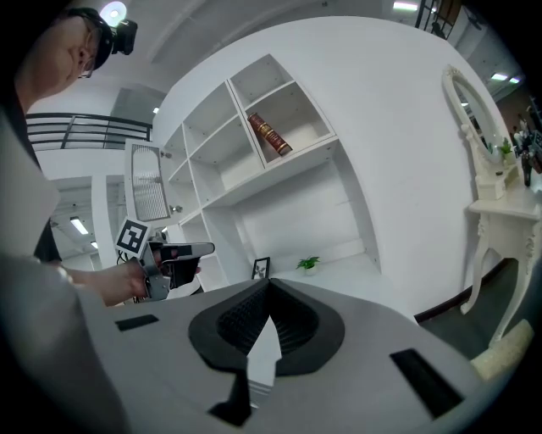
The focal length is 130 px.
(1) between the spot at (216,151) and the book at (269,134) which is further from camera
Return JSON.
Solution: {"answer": "spot at (216,151)"}
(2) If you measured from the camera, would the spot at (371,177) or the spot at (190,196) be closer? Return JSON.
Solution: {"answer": "spot at (371,177)"}
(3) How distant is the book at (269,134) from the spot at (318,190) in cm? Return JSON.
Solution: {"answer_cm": 38.9}
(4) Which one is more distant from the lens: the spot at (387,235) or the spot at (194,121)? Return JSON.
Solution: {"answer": "spot at (194,121)"}
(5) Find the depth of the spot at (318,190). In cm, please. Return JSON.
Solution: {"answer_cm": 65.9}
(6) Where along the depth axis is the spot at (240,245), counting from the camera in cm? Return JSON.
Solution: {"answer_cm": 81.5}
